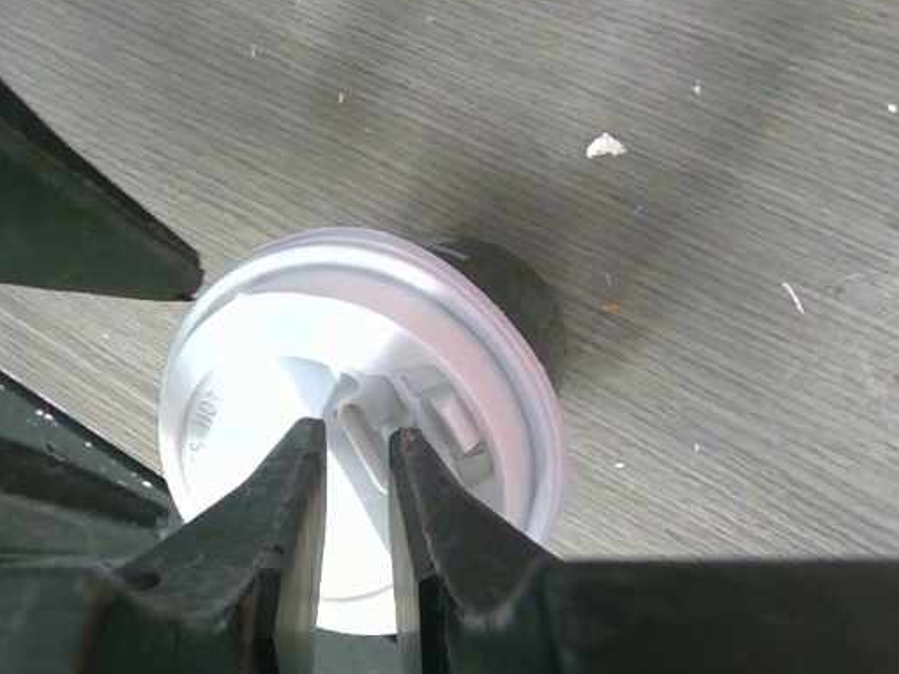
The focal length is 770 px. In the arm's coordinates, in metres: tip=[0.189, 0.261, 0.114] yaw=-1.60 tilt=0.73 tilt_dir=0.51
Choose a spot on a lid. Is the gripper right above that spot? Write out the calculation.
Lid: pixel (345, 332)
Going straight down, the gripper lands at: (355, 444)
Error right in the picture ≈ -0.002 m
Error up in the picture ≈ 0.022 m
Picture right, in the arm's axes = (cos(yaw), sin(yaw)) = (cos(-1.60), sin(-1.60)) = (-0.029, -1.000)
Picture up, in the arm's axes = (-sin(yaw), cos(yaw)) = (1.000, -0.029)
Move = error right * picture right + error up * picture up = -0.002 * (-0.029, -1.000) + 0.022 * (1.000, -0.029) = (0.022, 0.001) m
New position = tip + move = (0.189, 0.261) + (0.022, 0.001) = (0.211, 0.262) m
Length of the move = sqrt(0.022^2 + 0.001^2) = 0.022 m
Lined up (within 0.02 m)? 0.022 >= 0.02, so no
